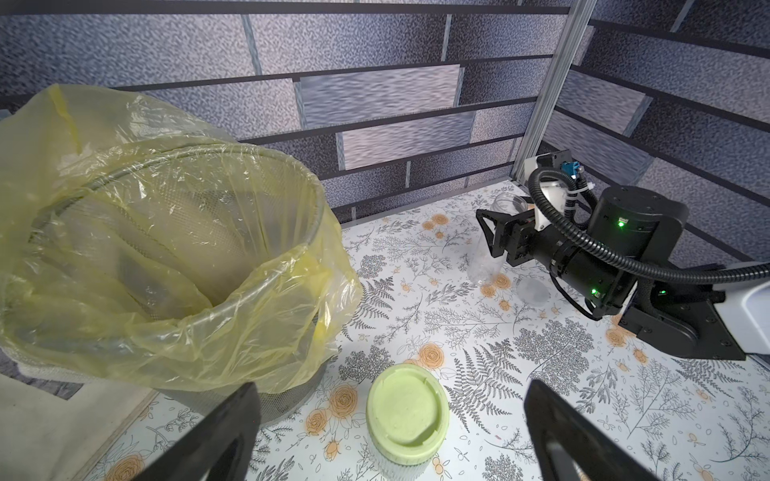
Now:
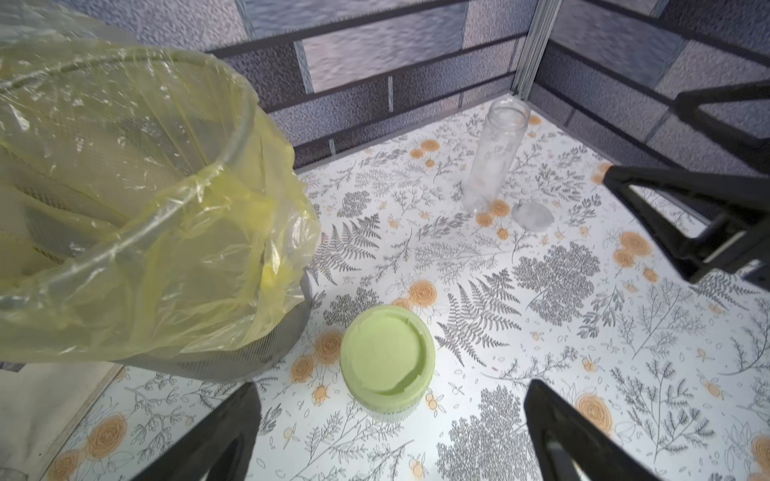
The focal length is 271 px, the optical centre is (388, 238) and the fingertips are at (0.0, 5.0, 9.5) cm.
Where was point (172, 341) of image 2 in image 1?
[239, 380]
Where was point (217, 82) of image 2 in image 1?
[291, 174]
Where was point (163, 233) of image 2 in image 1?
[265, 293]
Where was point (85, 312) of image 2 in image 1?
[207, 349]
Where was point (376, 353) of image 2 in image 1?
[398, 406]
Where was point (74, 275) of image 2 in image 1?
[210, 321]
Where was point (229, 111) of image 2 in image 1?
[297, 195]
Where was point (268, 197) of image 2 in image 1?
[326, 266]
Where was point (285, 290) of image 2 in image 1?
[325, 343]
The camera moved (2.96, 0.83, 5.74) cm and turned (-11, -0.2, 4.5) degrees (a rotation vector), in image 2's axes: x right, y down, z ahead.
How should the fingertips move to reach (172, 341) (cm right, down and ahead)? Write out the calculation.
Match in image 1: (239, 380)
Lens distortion: small
With the camera's turn undone = (239, 380) rotated by (11, 0.2, -4.5) degrees = (261, 329)
Parallax in x = 261 - 172 = 89 px
Pixels from centre = 261 - 388 = -127 px
Depth = (focal length * move right - pixels from centre * move ahead) / parallax = (271 * 2.96 - (-127) * 5.74) / 89 = (802.16 - (-728.98)) / 89 = 1531.14 / 89 = 17.2 cm
Right of the camera ~ -13.8 cm
Down from the camera ~ 6.1 cm
From the fingertips = (right, down, depth) - fingertips = (-13.8, 6.1, 17.2) - (0.0, 5.0, 9.5) = (-13.8, 1.1, 7.7) cm
If I closed now, would that point be between the fingertips? no
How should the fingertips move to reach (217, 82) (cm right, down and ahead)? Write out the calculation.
Match in image 1: (291, 174)
Lens distortion: small
With the camera's turn undone = (291, 174) rotated by (11, 0.2, -4.5) degrees = (279, 124)
Parallax in x = 279 - 217 = 62 px
Pixels from centre = 279 - 388 = -109 px
Depth = (focal length * move right - pixels from centre * move ahead) / parallax = (271 * 2.96 - (-109) * 5.74) / 62 = (802.16 - (-625.66)) / 62 = 1427.82 / 62 = 23.0 cm
Right of the camera ~ -14.6 cm
Down from the camera ~ -12.5 cm
From the fingertips = (right, down, depth) - fingertips = (-14.6, -12.5, 23.0) - (0.0, 5.0, 9.5) = (-14.6, -17.5, 13.5) cm
If I closed now, would that point be between the fingertips? no
